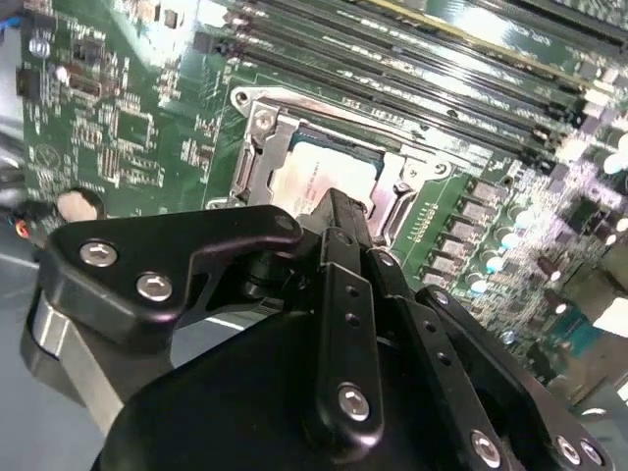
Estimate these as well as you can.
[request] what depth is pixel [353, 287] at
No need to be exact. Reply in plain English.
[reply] Depth: 9 cm.
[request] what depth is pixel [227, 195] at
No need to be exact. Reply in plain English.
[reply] Depth: 19 cm.
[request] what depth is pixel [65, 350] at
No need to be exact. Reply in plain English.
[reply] Depth: 7 cm.
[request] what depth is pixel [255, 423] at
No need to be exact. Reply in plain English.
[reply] Depth: 6 cm.
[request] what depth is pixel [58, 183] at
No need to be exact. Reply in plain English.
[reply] Depth: 20 cm.
